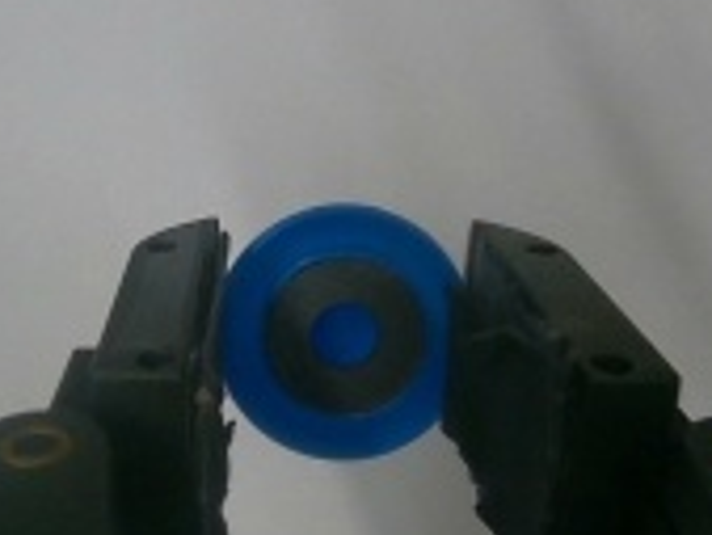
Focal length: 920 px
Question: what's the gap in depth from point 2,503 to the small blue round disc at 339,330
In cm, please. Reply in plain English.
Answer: The depth gap between point 2,503 and the farther small blue round disc at 339,330 is 2.4cm.

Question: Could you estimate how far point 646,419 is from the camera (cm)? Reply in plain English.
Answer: In camera coordinates, point 646,419 has a depth of 7.6cm.

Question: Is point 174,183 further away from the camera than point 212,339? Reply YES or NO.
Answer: YES

